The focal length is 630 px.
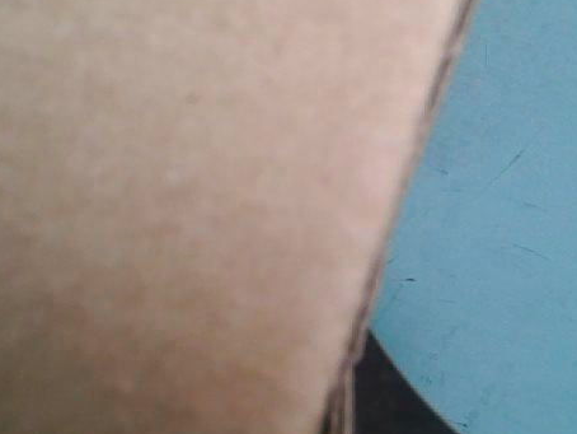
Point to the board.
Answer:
[145, 182]

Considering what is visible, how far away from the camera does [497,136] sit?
30.7 cm

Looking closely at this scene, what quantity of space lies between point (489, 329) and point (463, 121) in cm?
10.0

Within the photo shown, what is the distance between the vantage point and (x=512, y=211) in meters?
0.30

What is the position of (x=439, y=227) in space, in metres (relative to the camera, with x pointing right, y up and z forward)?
(0.073, -0.005, 0.304)

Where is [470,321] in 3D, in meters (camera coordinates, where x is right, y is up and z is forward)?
(0.086, -0.049, 0.299)

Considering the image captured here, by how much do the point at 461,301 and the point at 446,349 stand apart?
0.077 ft

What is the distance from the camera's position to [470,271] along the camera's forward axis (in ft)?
0.99

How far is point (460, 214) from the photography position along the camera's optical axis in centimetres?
30.4

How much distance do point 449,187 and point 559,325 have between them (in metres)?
0.08

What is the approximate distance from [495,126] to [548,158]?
0.097 ft

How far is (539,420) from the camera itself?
0.965 feet

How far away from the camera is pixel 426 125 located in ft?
1.00

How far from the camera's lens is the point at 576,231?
0.30 meters

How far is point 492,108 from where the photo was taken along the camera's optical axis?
309 mm
